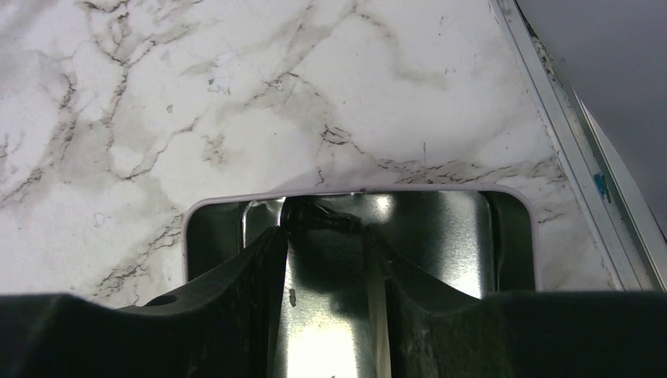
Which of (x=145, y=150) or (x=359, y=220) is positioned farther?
(x=145, y=150)

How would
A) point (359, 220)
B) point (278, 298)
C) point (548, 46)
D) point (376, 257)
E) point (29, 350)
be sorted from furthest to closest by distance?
point (548, 46) → point (359, 220) → point (278, 298) → point (376, 257) → point (29, 350)

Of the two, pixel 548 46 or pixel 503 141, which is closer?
pixel 503 141

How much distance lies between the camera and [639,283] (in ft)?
0.59

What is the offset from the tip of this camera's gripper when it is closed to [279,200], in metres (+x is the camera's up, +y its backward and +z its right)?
(0.014, -0.012, -0.021)

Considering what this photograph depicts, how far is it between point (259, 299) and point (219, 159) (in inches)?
3.69

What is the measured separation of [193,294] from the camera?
77 millimetres

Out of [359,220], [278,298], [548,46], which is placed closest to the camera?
[278,298]

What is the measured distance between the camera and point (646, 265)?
0.18m

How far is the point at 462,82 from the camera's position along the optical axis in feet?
0.48

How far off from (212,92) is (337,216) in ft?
0.29

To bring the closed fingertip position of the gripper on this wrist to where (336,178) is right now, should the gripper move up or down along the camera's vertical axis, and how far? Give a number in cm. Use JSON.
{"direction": "up", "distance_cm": 2.5}

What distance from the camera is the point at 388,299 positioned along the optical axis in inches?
2.97

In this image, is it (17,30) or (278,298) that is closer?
(278,298)

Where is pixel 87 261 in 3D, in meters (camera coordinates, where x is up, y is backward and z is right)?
(-0.038, -0.186, -0.136)

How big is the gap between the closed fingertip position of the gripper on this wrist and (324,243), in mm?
8

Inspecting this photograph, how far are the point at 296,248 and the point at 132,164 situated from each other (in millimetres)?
101

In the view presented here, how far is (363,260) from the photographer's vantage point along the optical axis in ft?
0.47

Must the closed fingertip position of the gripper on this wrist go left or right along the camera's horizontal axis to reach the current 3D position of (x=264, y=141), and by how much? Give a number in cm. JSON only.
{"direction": "left", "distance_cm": 2.9}

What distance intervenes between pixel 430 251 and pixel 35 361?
13.5 centimetres

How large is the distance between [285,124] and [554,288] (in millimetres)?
138

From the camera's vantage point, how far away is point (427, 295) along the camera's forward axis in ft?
0.24

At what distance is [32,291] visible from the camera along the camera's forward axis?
19.3cm

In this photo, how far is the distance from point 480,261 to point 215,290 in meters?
0.11

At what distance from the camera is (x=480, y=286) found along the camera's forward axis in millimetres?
143

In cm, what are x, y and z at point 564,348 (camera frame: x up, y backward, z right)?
(-1.4, -3.0, 2.1)

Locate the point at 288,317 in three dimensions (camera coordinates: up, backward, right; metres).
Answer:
(-0.059, -0.159, -0.022)
